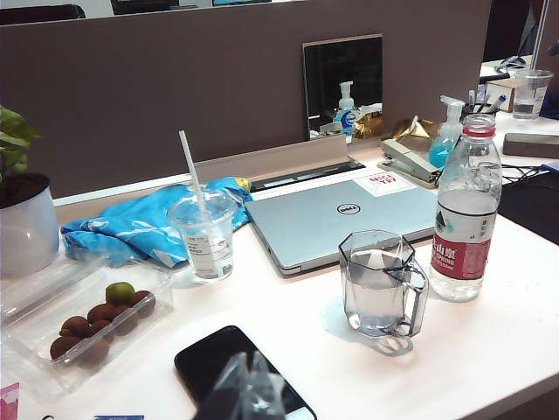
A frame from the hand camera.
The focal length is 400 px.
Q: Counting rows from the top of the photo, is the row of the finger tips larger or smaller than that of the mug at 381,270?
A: larger
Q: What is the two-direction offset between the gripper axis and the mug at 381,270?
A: 10.3 centimetres to the right, 16.9 centimetres down
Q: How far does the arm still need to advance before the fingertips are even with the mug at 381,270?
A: 26.0 centimetres
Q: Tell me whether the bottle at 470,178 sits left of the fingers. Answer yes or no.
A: no
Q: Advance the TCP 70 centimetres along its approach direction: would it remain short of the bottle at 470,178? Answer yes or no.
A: no
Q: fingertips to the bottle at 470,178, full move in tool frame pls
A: 20.3 centimetres to the right, 9.8 centimetres down, 32.9 centimetres forward
